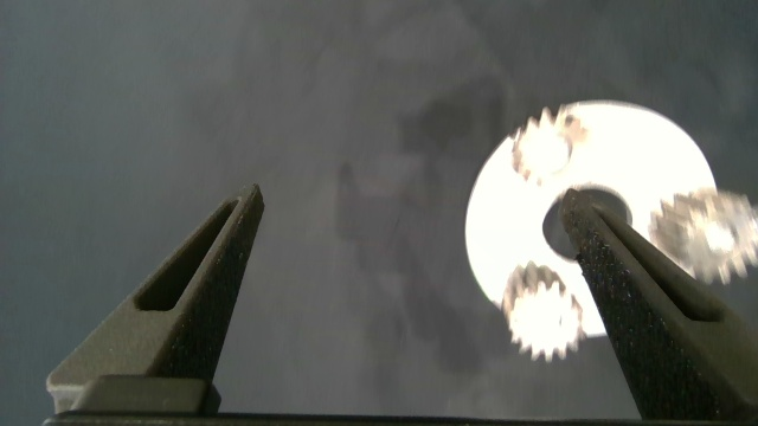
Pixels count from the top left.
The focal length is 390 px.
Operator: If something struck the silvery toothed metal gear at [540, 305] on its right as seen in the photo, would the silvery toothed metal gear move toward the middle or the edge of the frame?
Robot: The middle.
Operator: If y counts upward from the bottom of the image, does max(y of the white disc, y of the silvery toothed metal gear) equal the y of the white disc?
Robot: Yes.
